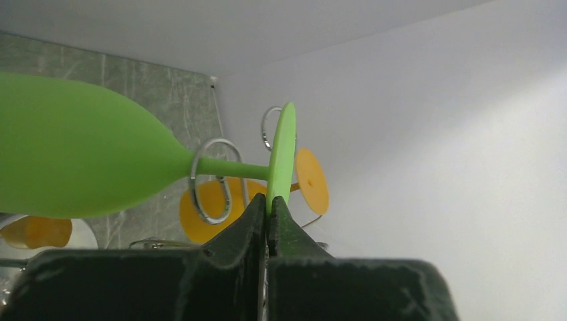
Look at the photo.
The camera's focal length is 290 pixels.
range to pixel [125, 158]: 13.7 cm
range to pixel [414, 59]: 67.1 cm
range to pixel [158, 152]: 14.4 cm
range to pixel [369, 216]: 76.5 cm
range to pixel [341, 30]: 62.8 cm
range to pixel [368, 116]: 72.5 cm
